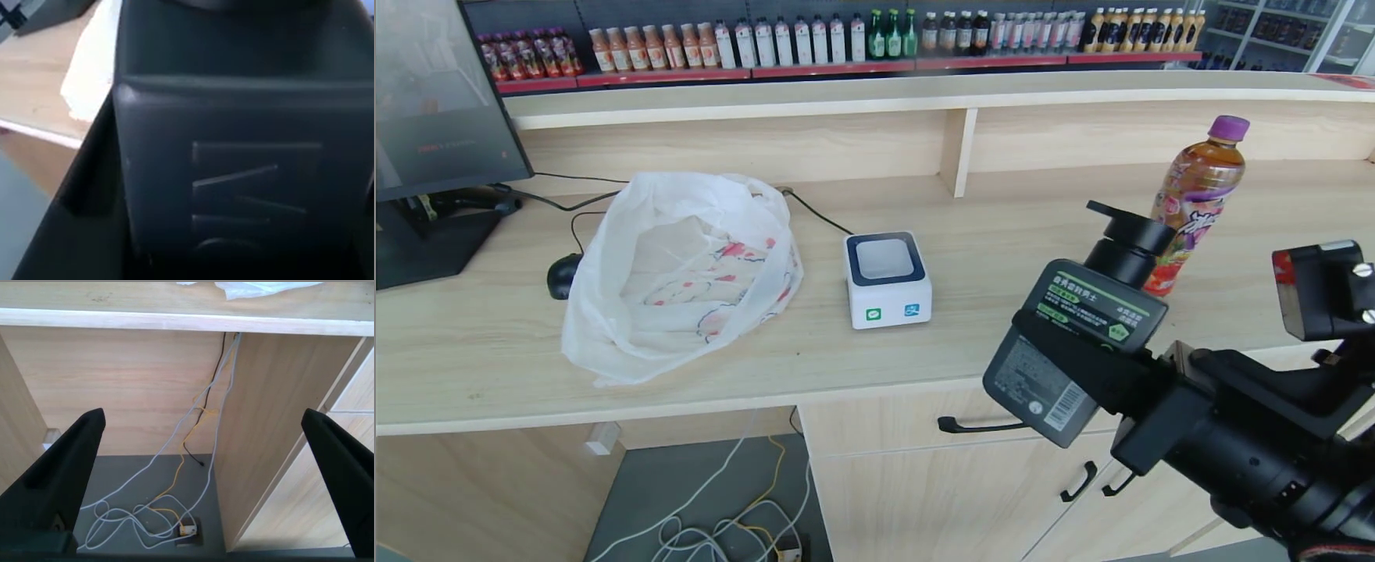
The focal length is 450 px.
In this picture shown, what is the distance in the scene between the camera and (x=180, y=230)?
71 millimetres

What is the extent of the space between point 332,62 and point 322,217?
0.080ft

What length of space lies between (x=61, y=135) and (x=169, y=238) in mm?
514

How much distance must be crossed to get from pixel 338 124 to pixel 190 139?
0.019 metres

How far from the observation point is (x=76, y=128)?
555 millimetres

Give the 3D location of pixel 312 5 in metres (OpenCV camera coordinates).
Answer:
(0.019, -0.020, 0.065)

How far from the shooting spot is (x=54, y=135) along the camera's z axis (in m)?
0.575

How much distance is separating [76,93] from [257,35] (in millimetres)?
510

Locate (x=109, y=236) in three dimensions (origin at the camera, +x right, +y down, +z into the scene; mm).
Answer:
(-13, 16, 76)

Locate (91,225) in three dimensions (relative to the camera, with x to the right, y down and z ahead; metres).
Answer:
(-0.016, 0.015, 0.078)

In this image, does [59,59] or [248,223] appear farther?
[59,59]

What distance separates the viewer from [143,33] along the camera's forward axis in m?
0.061

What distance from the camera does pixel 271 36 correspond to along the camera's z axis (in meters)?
0.061

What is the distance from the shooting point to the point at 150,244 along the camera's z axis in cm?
7.4

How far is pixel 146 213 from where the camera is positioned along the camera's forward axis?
69 millimetres

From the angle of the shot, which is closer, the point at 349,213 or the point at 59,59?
the point at 349,213

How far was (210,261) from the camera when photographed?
0.248 feet

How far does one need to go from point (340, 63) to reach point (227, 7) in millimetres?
18

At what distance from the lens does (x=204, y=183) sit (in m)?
0.064

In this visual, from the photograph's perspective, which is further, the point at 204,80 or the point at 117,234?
the point at 117,234

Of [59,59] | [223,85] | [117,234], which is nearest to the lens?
[223,85]

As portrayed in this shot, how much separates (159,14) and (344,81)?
28mm

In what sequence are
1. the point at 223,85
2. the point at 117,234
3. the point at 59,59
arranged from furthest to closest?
the point at 59,59 > the point at 117,234 > the point at 223,85
